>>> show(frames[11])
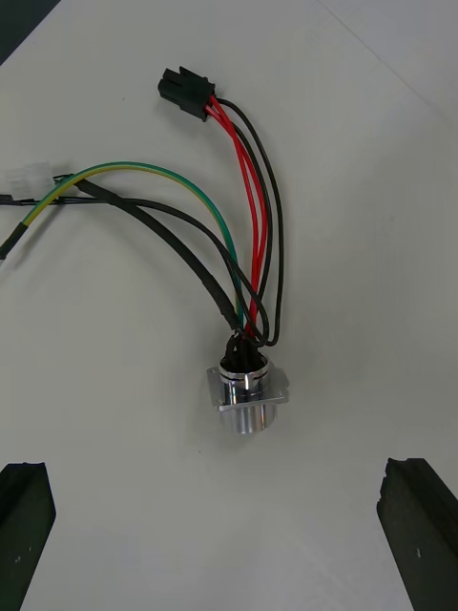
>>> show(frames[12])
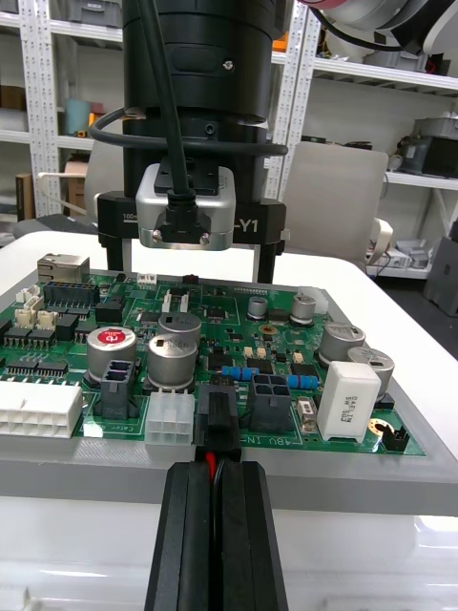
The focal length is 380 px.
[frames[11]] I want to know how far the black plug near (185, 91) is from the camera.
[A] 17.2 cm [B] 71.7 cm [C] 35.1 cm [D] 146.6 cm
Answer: A
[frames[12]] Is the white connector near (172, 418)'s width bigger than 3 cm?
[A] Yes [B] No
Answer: B
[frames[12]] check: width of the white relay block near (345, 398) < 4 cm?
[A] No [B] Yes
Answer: B
